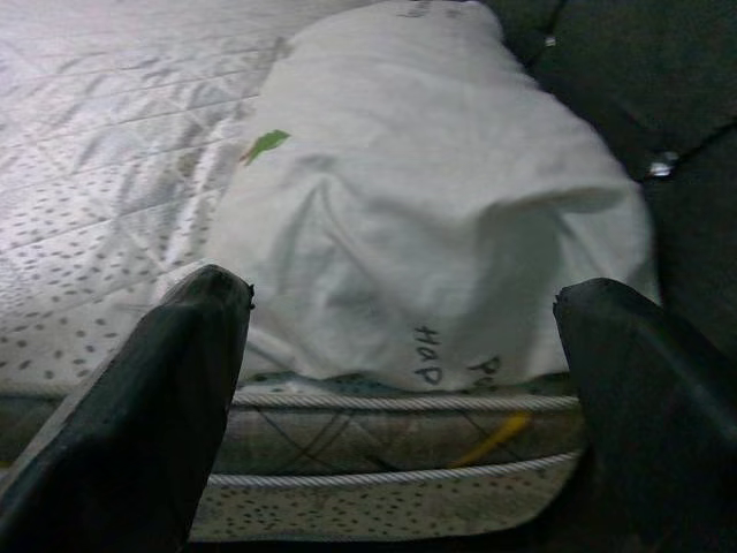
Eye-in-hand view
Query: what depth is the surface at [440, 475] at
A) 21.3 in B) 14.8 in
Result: B) 14.8 in
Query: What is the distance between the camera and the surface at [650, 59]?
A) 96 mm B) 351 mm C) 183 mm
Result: B) 351 mm
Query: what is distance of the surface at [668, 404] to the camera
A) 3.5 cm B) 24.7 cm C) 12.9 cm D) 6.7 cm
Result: D) 6.7 cm
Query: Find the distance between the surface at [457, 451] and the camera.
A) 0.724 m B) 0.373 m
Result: B) 0.373 m
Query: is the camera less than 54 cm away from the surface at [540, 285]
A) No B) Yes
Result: B) Yes
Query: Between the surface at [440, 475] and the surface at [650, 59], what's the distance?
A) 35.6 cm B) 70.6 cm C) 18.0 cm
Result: A) 35.6 cm
